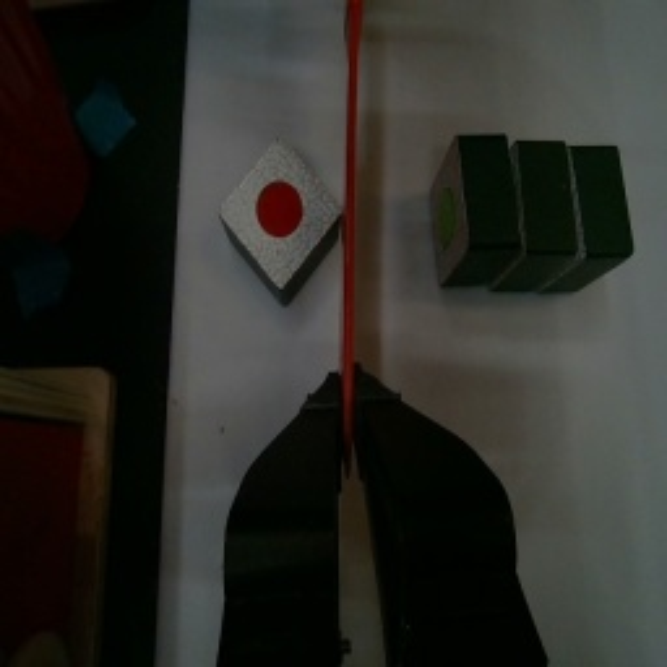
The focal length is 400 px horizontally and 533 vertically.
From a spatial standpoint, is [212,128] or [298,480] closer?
[298,480]

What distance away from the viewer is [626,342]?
0.171 m

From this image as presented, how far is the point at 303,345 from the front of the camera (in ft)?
0.549

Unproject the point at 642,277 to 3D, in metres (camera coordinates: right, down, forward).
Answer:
(0.136, -0.019, 0.176)

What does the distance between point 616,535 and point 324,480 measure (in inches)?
5.68

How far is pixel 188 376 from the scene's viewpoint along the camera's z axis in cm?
16.3

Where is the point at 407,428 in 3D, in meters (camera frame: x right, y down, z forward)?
(0.018, 0.017, 0.097)

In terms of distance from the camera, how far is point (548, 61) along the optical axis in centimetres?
19.2

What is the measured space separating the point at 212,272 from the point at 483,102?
0.138 m

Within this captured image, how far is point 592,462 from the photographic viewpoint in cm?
16.3

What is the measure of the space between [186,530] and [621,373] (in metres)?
0.185

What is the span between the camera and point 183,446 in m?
0.159

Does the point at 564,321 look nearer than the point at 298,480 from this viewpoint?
No

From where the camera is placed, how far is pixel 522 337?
17.1 cm

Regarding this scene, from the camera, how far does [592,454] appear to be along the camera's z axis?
164 millimetres

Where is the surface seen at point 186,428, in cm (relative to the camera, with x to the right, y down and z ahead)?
(-6.0, 2.8, 16.0)

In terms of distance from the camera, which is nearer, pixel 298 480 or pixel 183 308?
pixel 298 480

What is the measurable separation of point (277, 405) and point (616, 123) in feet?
0.607

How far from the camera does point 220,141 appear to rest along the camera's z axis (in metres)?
0.180

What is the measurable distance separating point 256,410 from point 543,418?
11.8cm

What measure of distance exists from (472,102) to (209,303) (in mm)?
139
